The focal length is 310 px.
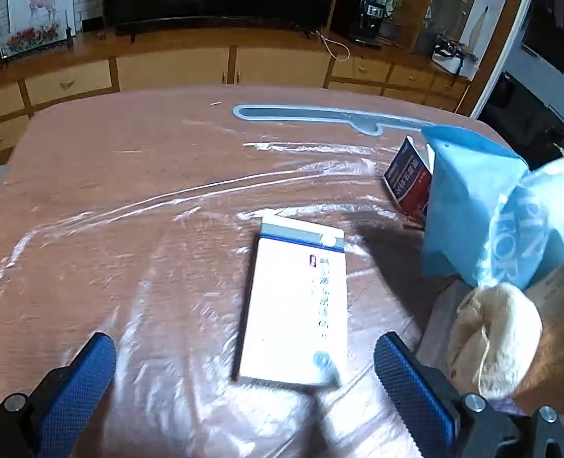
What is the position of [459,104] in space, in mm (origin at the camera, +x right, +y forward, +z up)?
(1501, 2153, 1045)

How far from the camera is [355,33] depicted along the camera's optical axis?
155.7cm

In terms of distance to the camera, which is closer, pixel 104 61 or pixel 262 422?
pixel 262 422

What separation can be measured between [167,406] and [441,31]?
2.708 m

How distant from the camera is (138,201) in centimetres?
17.9

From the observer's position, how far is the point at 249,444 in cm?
10.9

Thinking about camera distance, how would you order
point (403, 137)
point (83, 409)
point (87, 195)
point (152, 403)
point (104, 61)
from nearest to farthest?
point (83, 409) < point (152, 403) < point (87, 195) < point (403, 137) < point (104, 61)

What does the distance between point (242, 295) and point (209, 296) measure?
0.055 feet

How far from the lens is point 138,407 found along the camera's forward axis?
0.108m

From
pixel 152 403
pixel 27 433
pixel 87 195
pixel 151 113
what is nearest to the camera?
pixel 27 433

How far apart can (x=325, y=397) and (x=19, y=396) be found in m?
0.124

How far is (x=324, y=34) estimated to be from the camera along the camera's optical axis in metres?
1.556

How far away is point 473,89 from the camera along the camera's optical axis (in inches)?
79.25

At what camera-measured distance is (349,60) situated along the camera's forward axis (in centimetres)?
156.1

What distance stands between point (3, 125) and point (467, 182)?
170.8 centimetres

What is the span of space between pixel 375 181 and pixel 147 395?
0.215 m

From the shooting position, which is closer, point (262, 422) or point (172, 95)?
point (262, 422)

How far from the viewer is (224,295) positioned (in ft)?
0.502

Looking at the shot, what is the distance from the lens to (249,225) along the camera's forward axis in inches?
7.29

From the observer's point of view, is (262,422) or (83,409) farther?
(262,422)

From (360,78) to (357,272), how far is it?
1.819 meters

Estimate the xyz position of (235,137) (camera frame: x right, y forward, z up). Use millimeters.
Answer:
(-36, 239, 73)

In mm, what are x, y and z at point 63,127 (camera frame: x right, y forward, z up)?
(-188, 216, 96)
